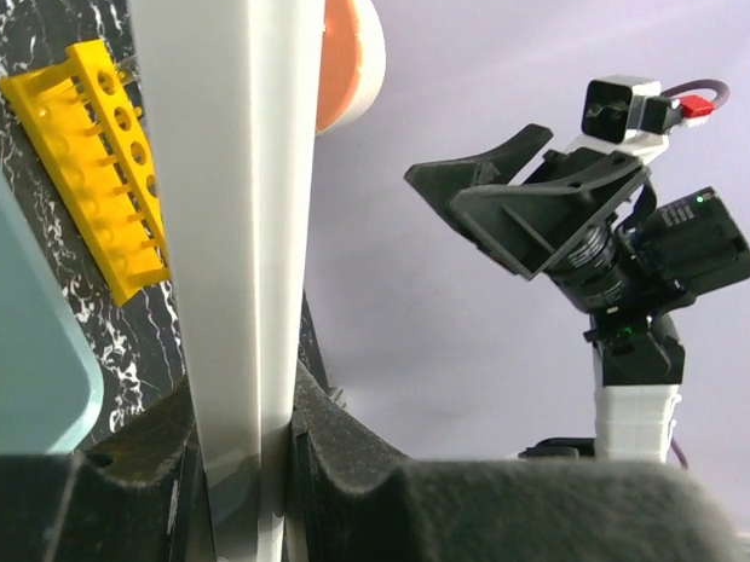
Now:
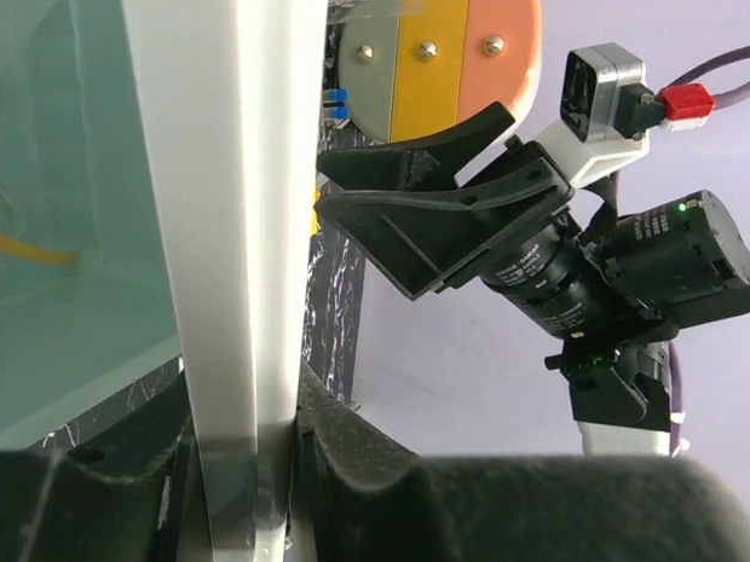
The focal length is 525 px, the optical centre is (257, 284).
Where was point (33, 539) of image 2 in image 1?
on the gripper
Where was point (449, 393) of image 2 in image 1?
[416, 349]
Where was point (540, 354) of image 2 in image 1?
[483, 286]
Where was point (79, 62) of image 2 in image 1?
out of view
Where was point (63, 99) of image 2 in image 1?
out of view
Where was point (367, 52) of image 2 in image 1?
hidden
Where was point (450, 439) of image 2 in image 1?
[432, 391]
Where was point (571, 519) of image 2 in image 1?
on the gripper
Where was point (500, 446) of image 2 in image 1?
[478, 382]
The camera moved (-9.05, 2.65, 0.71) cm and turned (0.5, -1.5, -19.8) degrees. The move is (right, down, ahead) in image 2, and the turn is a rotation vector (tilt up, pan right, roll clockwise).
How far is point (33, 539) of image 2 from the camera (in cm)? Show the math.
In image 1: it moves with the camera, so can't triangulate
Depth by eye ≈ 3.5 cm
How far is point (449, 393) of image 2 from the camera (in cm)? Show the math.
In image 1: (416, 349)
Lens distortion: small
Without the rotation = (416, 349) rotated by (-0.5, 1.5, 19.8) degrees = (398, 407)
Parallax in x = 398 − 449 = -51 px
Pixels from centre = 398 − 257 = 141 px
Depth = (focal length × move right − pixels from centre × move ahead) / parallax = (525 × (-9.05) − 141 × 0.71) / (-51) = (-4751.25 − 100.11) / (-51) = -4851.36 / (-51) = 95.1 cm
